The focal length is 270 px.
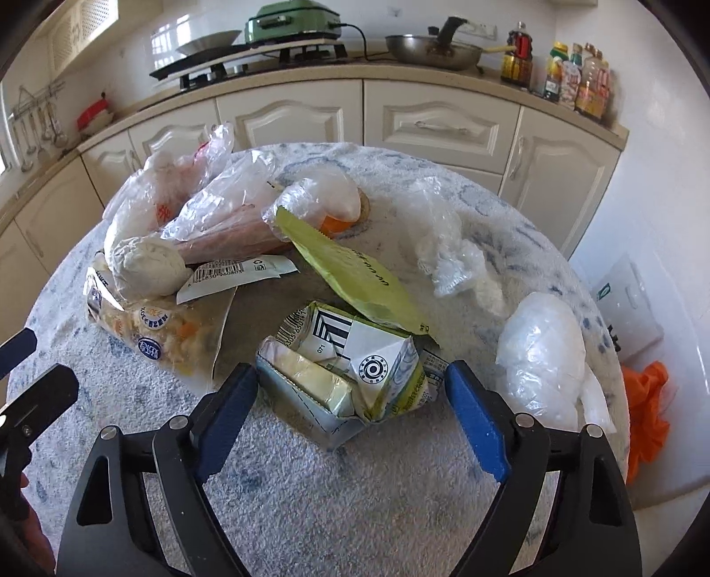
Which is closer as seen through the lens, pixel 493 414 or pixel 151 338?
pixel 493 414

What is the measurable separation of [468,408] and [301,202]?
0.123 m

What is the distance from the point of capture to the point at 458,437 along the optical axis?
0.102m

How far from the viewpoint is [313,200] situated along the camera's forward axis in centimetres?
13.8

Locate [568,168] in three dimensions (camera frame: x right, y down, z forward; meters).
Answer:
(0.645, -0.359, 0.545)

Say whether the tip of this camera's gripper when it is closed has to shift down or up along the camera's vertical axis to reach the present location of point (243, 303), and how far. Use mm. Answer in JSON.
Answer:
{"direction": "up", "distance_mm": 29}

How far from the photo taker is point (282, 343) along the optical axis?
110mm

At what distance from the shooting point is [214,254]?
0.131 metres

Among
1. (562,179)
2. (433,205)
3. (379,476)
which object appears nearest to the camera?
(379,476)

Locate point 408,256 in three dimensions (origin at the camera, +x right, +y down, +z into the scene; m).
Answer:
(0.039, -0.023, 0.174)

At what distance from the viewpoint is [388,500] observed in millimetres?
87

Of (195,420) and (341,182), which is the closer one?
(195,420)

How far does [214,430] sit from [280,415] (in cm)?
3.9

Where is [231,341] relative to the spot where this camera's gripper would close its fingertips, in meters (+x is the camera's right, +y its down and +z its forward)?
(-0.064, -0.010, 0.008)

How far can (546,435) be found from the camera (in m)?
0.057

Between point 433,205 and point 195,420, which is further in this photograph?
point 433,205

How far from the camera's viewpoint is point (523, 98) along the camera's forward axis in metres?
0.442

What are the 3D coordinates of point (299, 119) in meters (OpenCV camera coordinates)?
(-0.123, -0.437, 0.593)

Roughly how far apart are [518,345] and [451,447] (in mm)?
53

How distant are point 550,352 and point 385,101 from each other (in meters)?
0.656

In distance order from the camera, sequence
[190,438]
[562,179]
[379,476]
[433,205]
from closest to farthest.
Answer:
[190,438] < [379,476] < [433,205] < [562,179]

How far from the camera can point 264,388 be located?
11.2 cm

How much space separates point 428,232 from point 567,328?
94 mm

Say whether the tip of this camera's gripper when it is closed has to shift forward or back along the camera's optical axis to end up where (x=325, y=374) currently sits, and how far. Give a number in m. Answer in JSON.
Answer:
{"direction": "back", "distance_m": 0.033}

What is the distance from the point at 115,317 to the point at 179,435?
0.090 metres

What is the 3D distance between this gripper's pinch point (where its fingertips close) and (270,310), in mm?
55

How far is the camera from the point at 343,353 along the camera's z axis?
10.4 cm
